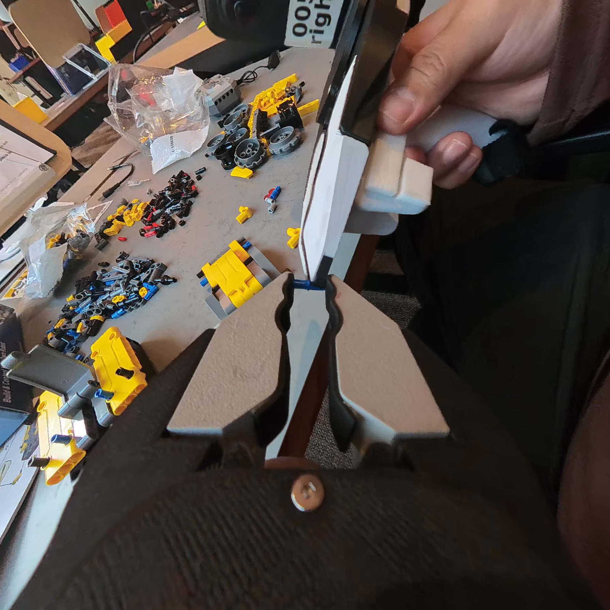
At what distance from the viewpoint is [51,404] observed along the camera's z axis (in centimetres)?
19.2

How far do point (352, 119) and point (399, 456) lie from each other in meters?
0.12

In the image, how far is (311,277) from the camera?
0.13m

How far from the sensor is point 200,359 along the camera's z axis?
0.273 ft

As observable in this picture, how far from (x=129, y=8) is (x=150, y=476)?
16.532 ft

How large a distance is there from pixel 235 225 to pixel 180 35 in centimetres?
68.0

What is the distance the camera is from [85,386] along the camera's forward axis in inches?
6.82

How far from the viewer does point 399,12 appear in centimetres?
11.0

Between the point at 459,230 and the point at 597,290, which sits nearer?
the point at 597,290

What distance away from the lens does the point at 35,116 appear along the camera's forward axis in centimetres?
147.6

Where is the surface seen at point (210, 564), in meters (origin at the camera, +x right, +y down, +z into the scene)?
(-0.014, 0.040, 0.043)

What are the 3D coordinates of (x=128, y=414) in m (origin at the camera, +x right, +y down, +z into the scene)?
(-0.043, 0.027, 0.069)

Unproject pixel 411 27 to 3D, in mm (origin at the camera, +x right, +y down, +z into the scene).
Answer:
(63, -164, 158)

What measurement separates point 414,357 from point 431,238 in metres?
0.28

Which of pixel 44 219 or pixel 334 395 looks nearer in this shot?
pixel 334 395

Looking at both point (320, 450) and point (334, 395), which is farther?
point (320, 450)

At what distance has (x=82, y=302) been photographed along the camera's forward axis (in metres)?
0.31

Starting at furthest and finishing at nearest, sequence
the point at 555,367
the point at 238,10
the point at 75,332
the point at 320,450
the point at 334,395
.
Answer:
the point at 320,450 → the point at 75,332 → the point at 555,367 → the point at 238,10 → the point at 334,395

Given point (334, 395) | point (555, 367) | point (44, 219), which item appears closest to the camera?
point (334, 395)

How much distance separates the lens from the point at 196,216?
1.047 ft

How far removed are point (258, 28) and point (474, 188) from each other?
265mm

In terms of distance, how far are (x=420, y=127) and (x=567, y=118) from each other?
0.09 metres

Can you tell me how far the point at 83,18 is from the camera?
4.63 metres
